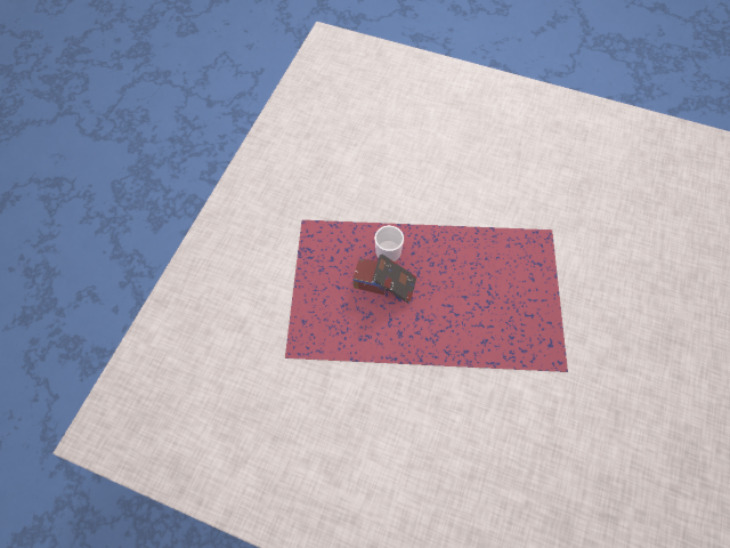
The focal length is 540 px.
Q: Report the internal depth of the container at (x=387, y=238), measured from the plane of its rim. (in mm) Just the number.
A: 53
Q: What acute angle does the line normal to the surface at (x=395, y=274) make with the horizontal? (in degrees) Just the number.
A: 48
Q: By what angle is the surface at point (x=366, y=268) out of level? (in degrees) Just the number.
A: 0
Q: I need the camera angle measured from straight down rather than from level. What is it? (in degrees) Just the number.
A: 26
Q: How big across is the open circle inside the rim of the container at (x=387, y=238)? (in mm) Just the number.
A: 52
